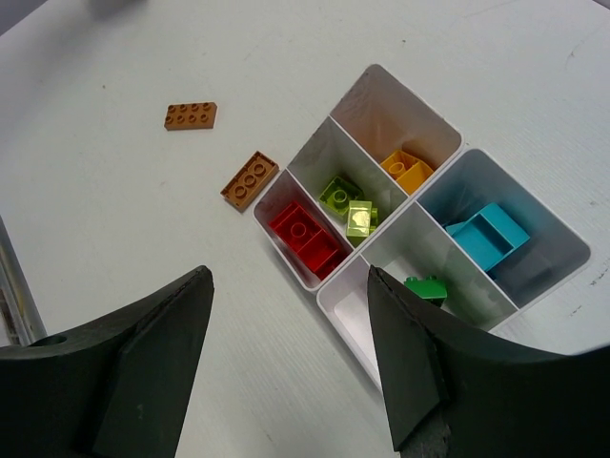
How far left/right must the TCP travel to sit in line with the small green lego at (431, 288) in m? Round it. Count right as positive.
0.11
Robot, how far forward along the tool axis is the small green lego at (431, 288) from your fingertips in m? Round it.
0.07
